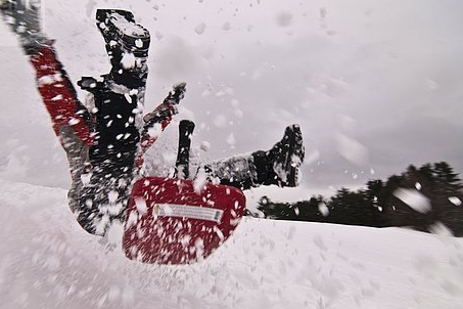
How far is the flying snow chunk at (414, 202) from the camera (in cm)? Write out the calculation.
Endpoints: (398, 188), (431, 210)
Real size ≈ 21.0 cm
Size in pixels = √((431 − 398)² + (210 − 188)²) = 40 px
Focal length ≈ 350 px
Depth = focal length × real size ÷ size in pixels = 350 × 21.0 ÷ 40 = 183.8 cm
